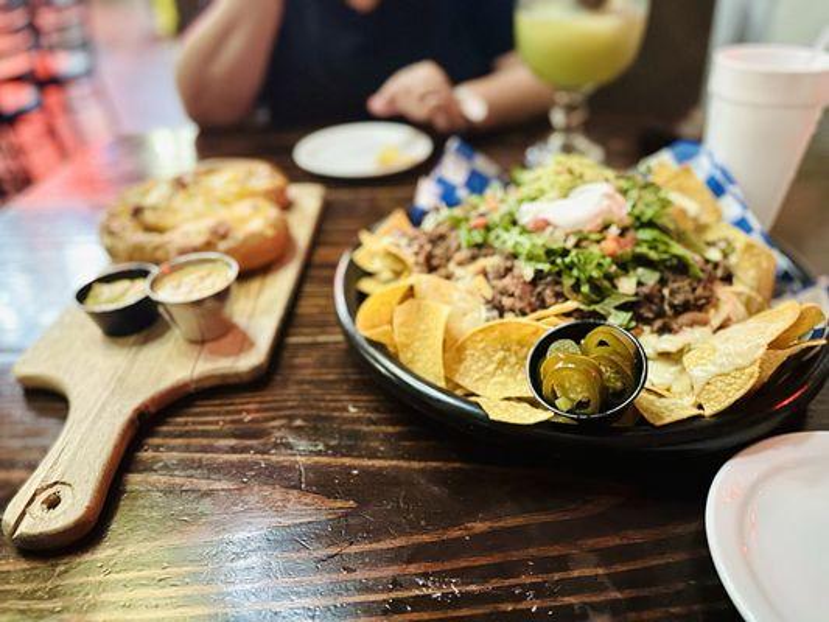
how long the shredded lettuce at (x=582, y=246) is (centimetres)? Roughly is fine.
17 cm
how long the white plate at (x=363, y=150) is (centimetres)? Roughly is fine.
14 cm
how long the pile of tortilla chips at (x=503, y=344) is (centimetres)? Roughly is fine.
27 cm
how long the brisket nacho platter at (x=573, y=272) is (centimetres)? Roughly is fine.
30 cm
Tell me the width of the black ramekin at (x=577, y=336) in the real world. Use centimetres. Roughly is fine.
7 cm
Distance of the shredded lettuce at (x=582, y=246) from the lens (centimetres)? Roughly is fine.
52 cm
